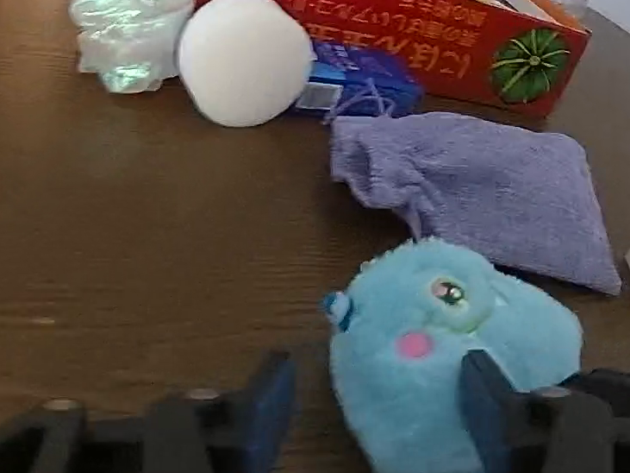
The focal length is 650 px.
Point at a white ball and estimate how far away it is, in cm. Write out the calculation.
Location: (242, 60)
Edges: (193, 102), (290, 17)
Span in pixels = √((290 − 193)² + (102 − 17)²) = 129 px
Physical span ≈ 6.0 cm
Distance from the camera = focal length × physical span ÷ span in pixels = 650 × 6.0 ÷ 129 = 30.2 cm
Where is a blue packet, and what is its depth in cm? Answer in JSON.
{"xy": [360, 80], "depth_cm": 33.5}
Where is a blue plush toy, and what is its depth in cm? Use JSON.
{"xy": [438, 362], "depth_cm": 16.3}
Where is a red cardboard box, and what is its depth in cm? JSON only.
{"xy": [352, 7], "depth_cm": 36.1}
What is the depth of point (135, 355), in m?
0.181
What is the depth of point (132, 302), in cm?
19.7
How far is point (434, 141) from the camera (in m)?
0.281
